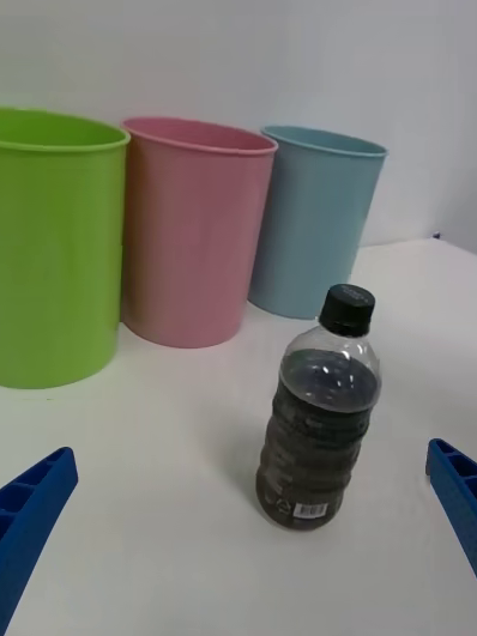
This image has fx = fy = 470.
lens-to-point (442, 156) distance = 92.9 cm
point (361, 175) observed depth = 54.4 cm
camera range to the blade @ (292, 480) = not found
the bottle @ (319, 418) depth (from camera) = 29.3 cm
